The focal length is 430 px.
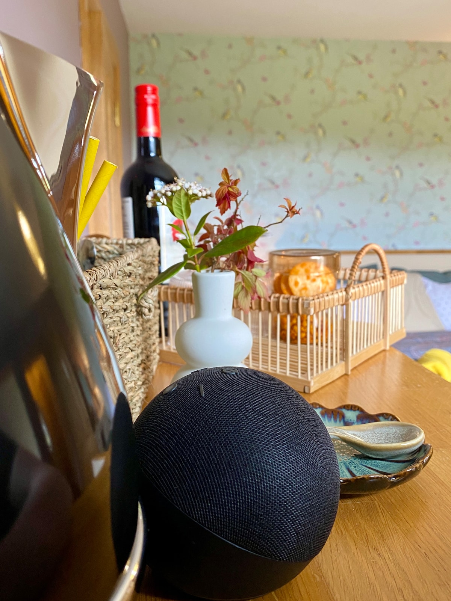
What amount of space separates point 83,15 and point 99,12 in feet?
0.64

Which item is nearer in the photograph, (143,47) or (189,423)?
(189,423)

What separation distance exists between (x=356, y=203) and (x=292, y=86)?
90 centimetres

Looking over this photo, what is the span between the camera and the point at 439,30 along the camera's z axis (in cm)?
274

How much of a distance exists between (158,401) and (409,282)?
8.74 ft

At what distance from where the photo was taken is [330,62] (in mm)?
2898

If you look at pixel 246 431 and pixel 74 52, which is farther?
pixel 74 52

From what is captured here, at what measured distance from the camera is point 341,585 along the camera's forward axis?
0.94 feet

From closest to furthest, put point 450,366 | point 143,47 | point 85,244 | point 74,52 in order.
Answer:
1. point 85,244
2. point 450,366
3. point 74,52
4. point 143,47

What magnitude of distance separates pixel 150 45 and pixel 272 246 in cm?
153

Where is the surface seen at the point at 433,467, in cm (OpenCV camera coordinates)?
(21, 17, 44)

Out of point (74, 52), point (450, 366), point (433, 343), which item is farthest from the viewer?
point (433, 343)

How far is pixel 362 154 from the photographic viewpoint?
303 cm

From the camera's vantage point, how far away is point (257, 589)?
10.0 inches

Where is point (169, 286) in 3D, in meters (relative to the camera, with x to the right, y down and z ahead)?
(-0.10, -0.03, 0.78)

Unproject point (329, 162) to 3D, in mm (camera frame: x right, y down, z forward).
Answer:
(723, -960, 3004)

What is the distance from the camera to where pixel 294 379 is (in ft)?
2.20

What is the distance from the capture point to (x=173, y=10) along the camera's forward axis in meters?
2.43

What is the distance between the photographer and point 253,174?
296 centimetres

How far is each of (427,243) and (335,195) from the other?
2.57 ft

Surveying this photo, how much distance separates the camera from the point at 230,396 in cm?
27

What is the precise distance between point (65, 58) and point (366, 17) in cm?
210

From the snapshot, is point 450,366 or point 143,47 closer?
point 450,366
